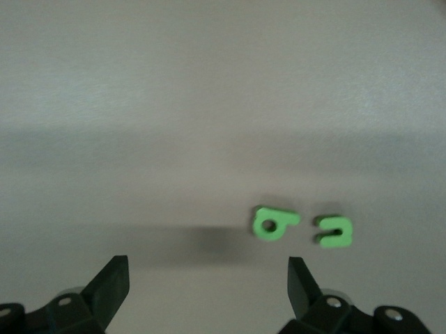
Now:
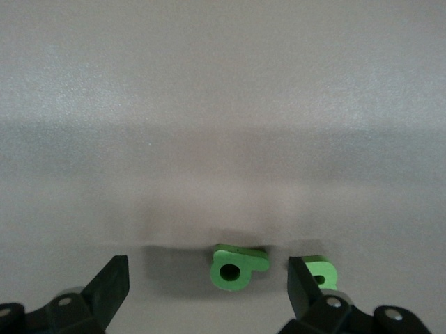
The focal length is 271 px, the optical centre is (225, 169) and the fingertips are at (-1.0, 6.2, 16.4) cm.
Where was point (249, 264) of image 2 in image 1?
[285, 218]
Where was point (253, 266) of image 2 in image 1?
[287, 220]
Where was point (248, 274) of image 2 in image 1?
[283, 227]
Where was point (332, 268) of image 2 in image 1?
[348, 223]
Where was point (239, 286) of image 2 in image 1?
[275, 237]
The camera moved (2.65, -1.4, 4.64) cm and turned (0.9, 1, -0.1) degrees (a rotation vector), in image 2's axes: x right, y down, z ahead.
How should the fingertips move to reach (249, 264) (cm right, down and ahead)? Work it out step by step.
Match in image 1: (285, 218)
Lens distortion: small
With the camera's turn undone = (285, 218) rotated by (-0.9, -1, 0.1) degrees = (280, 222)
Disparity in y = 222 − 264 = -42 px
Pixels from centre = 222 − 169 = 53 px
Depth = (focal length × move down − pixels from centre × move ahead) ÷ disparity = (271 × (-1.4) − 53 × 4.64) ÷ (-42) = (-379.4 − 245.92) ÷ (-42) = -625.32 ÷ (-42) = 14.9 cm
Right of the camera = (x − centre x) × depth ÷ focal length = (249 − 225) × 14.9 ÷ 271 = 1.3 cm
Down from the camera = (y − centre y) × depth ÷ focal length = (264 − 169) × 14.9 ÷ 271 = 5.2 cm
From the fingertips = (right, down, depth) − fingertips = (1.3, 5.2, 14.9) − (-1.0, 6.2, 16.4) = (2.3, -1.0, -1.5) cm
Would closing now pinch that exact spot? maybe
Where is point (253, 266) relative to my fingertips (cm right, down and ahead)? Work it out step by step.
Match in image 1: (287, 220)
Lens distortion: small
With the camera's turn undone = (287, 220) rotated by (-0.9, -1, 0.1) degrees = (282, 224)
Disparity in y = 224 − 266 = -42 px
Pixels from centre = 224 − 169 = 55 px
Depth = (focal length × move down − pixels from centre × move ahead) ÷ disparity = (271 × (-1.4) − 55 × 4.64) ÷ (-42) = (-379.4 − 255.2) ÷ (-42) = -634.6 ÷ (-42) = 15.1 cm
Right of the camera = (x − centre x) × depth ÷ focal length = (253 − 225) × 15.1 ÷ 271 = 1.6 cm
Down from the camera = (y − centre y) × depth ÷ focal length = (266 − 169) × 15.1 ÷ 271 = 5.4 cm
From the fingertips = (right, down, depth) − fingertips = (1.6, 5.4, 15.1) − (-1.0, 6.2, 16.4) = (2.6, -0.8, -1.3) cm
Would closing now pinch that exact spot? maybe
